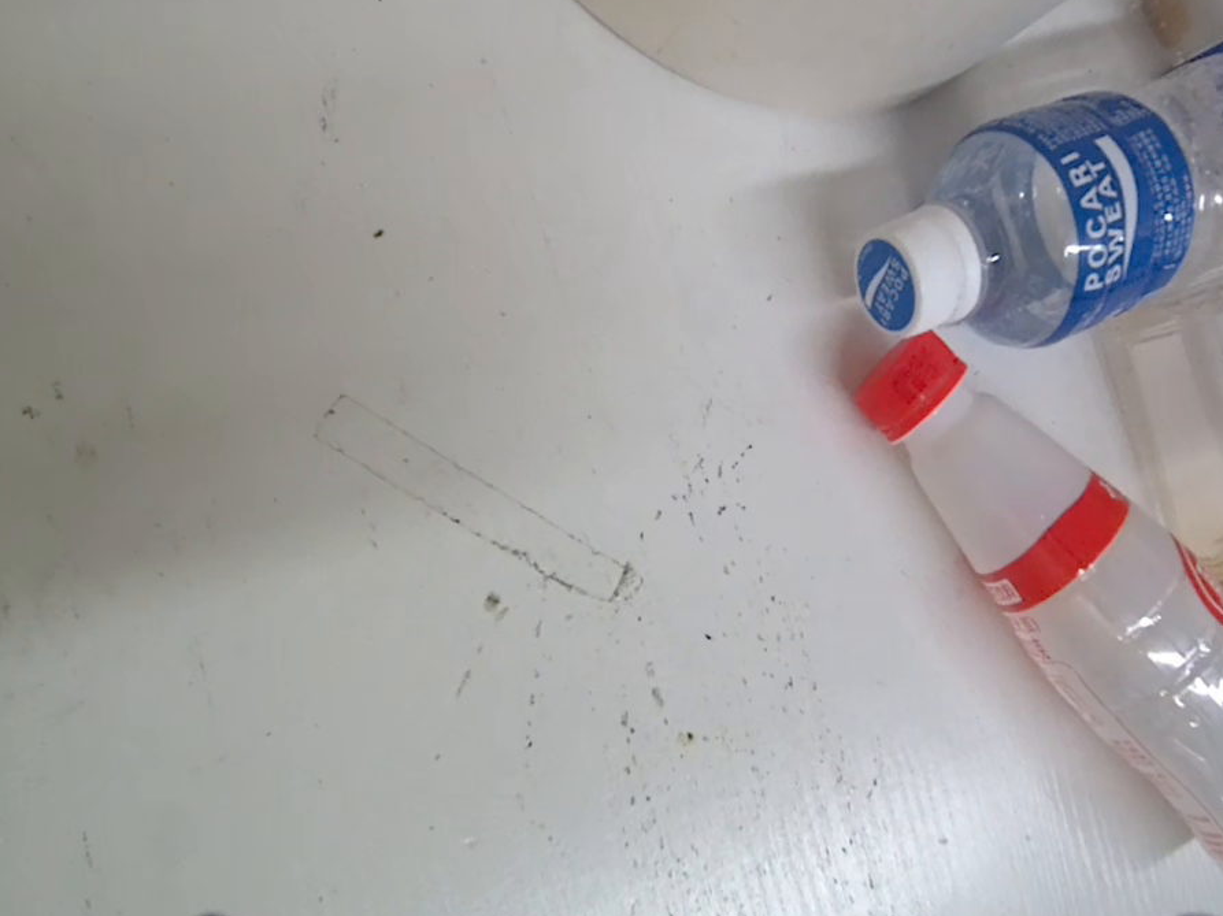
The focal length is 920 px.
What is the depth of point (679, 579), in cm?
25.0
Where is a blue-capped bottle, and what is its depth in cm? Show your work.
Pixel: (1110, 197)
Endpoints: (1060, 99), (1129, 307)
Apparent size = sqrt((1129 - 1060)^2 + (307 - 99)^2) = 219 px
Actual size: about 5.7 cm
Depth = focal length * actual size / apparent size = 920 * 5.7 / 219 = 23.9 cm
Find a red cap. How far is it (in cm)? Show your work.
Pixel: (918, 374)
Endpoints: (871, 423), (947, 346)
Apparent size = sqrt((947 - 871)^2 + (423 - 346)^2) = 108 px
Actual size: about 2.9 cm
Depth = focal length * actual size / apparent size = 920 * 2.9 / 108 = 24.7 cm
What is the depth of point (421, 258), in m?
0.23
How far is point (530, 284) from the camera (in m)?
0.24
